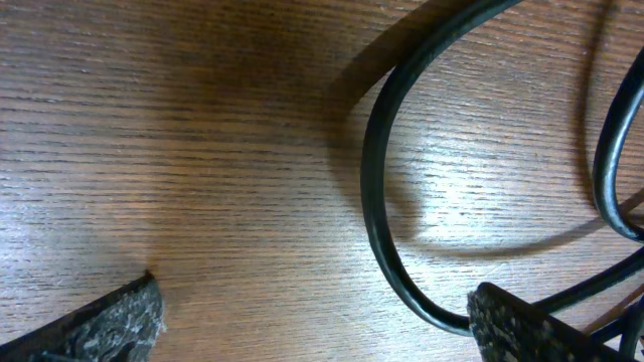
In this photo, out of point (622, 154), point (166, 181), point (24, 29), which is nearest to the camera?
point (24, 29)

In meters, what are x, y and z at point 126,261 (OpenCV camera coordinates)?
(-0.055, 0.022, 0.090)

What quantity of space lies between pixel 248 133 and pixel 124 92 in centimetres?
2.7

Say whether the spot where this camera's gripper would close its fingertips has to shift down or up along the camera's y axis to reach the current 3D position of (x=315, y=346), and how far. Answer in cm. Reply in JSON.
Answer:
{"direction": "down", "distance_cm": 3.0}

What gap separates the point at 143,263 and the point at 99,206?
2.1 centimetres

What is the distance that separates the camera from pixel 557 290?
141 millimetres

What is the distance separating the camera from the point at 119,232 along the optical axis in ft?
0.280

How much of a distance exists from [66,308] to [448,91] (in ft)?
0.403

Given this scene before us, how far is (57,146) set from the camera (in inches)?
2.83

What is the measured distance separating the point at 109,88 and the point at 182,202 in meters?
0.031

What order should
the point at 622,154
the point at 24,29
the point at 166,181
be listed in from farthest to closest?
the point at 622,154
the point at 166,181
the point at 24,29

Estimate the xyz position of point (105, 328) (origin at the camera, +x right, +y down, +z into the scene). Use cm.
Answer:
(-4.7, 3.2, 7.0)

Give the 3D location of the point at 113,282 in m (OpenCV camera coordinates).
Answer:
(-0.060, 0.029, 0.093)

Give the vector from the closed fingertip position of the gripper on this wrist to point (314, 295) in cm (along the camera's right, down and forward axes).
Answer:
(-0.2, 0.5, 1.6)

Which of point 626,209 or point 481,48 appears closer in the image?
point 481,48

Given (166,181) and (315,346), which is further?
(315,346)

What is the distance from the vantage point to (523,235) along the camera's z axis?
0.118m

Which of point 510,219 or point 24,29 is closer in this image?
point 24,29

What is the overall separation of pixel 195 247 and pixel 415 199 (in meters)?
0.066

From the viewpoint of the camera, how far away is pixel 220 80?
7.2 cm

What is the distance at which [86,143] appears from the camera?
0.073 metres

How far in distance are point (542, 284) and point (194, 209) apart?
14.0cm

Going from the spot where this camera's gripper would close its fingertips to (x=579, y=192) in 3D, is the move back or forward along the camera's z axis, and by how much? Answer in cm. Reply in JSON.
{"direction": "forward", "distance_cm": 1.7}

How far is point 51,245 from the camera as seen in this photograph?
8.3cm

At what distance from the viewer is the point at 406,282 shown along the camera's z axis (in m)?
0.103

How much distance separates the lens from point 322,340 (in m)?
0.124

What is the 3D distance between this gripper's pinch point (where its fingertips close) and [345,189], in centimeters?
3.2
